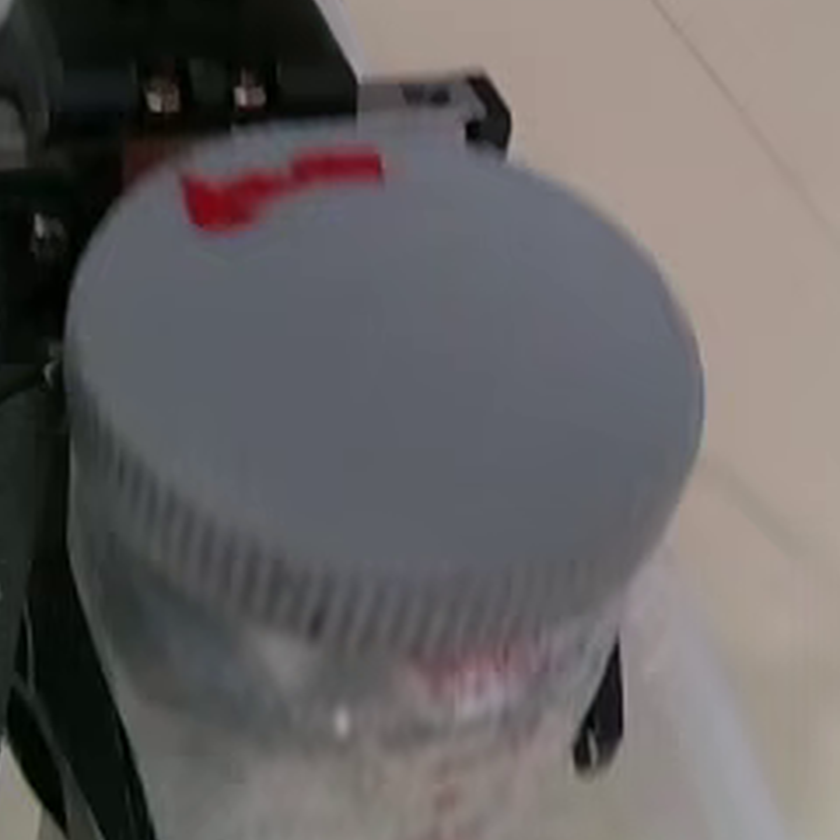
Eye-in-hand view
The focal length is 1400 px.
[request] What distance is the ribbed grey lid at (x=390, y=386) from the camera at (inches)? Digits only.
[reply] 3.8
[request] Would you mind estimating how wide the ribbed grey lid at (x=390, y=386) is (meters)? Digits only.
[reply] 0.045
